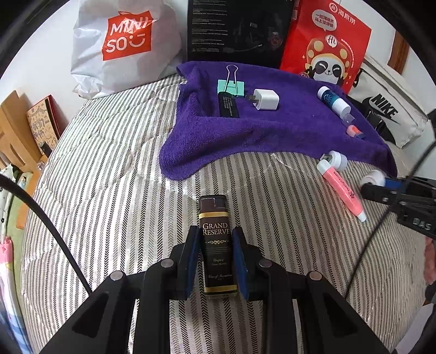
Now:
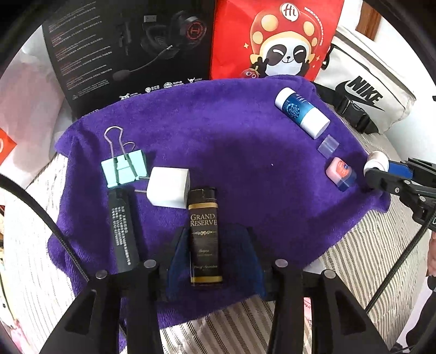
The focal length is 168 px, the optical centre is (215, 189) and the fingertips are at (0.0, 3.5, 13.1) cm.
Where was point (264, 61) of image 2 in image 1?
[313, 69]
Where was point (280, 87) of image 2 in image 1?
[321, 85]
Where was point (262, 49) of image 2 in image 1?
[313, 61]
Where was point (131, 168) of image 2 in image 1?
[235, 89]
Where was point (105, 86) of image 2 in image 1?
[215, 52]
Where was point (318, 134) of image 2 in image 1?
[342, 113]
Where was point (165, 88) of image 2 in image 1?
[255, 65]
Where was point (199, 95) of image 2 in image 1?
[274, 75]
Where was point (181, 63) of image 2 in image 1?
[264, 56]
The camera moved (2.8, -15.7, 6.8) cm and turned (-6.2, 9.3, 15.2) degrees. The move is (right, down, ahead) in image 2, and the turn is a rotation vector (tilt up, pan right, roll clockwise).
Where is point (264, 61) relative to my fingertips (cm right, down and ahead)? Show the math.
Match in image 1: (313, 69)
Lens distortion: too large to triangulate
Depth ≈ 18.5 cm
Right of the camera ≈ 7.2 cm
Down from the camera ≈ -18.8 cm
Offset = (right, down, depth) - fingertips = (7.2, -18.8, 18.5) - (0.0, 3.5, 13.1) = (7.2, -22.3, 5.4) cm
Between the fingers? no
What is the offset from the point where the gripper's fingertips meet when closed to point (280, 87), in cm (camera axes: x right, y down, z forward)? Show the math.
Match in image 1: (321, 85)
Lens distortion: too large to triangulate
Depth ≈ 20.0 cm
Right of the camera ≈ 9.6 cm
Down from the camera ≈ -14.9 cm
Offset = (right, down, depth) - fingertips = (9.6, -14.9, 20.0) - (0.0, 3.5, 13.1) = (9.6, -18.4, 6.9) cm
Between the fingers? no
